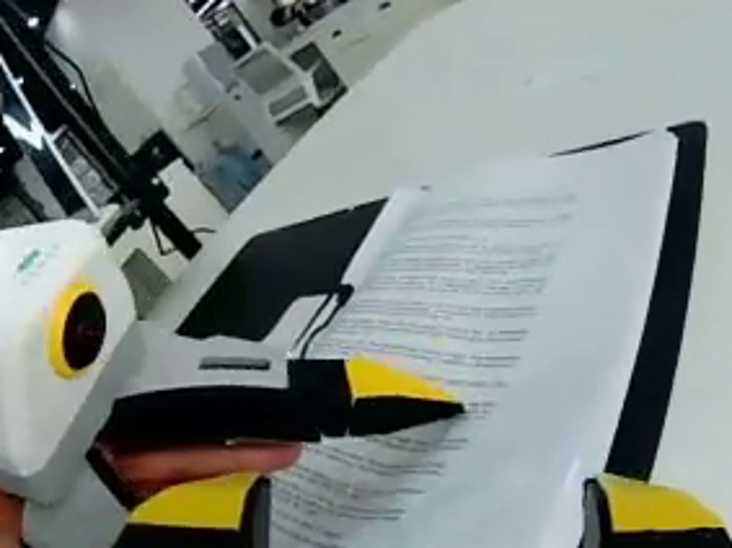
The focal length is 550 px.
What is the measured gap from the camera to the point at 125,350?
17.0 centimetres

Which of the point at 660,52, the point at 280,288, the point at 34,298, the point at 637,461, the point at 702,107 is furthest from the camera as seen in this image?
the point at 280,288

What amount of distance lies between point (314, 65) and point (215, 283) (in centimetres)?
295.9

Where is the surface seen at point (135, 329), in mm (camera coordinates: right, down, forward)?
(-79, 19, 176)

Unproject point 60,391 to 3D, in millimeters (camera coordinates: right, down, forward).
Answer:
(-84, 33, 131)

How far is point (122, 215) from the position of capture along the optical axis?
0.661 meters

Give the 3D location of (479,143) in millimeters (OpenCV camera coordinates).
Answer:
(90, -104, 420)

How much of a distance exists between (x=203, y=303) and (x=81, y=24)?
4452 millimetres

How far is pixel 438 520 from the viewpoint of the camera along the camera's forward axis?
0.574ft

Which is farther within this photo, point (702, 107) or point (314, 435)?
point (702, 107)

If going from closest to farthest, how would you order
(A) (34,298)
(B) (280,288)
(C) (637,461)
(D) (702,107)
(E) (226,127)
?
(A) (34,298)
(C) (637,461)
(D) (702,107)
(B) (280,288)
(E) (226,127)

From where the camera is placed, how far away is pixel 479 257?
28.5cm

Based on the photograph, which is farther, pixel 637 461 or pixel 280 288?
pixel 280 288

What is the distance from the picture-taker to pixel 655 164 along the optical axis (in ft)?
0.820

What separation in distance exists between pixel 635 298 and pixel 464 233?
0.128 meters

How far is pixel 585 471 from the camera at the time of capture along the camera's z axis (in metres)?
0.158

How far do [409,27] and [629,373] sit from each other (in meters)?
2.642

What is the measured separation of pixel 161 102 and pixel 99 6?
111.0 cm

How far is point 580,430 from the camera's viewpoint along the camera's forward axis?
6.62 inches

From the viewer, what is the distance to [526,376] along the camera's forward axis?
204 mm

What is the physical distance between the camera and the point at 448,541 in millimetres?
165

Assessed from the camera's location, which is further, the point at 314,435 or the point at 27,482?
the point at 314,435

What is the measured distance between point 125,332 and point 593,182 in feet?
0.780
